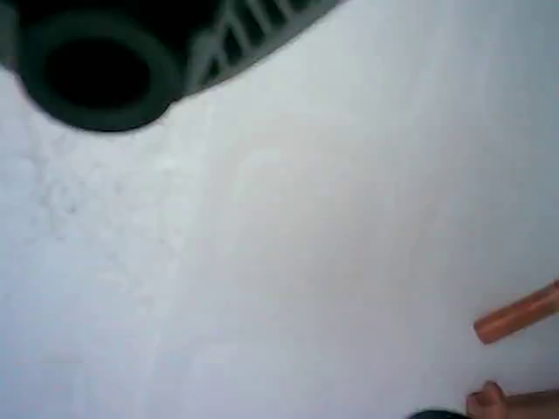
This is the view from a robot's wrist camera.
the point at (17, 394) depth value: 255 mm.
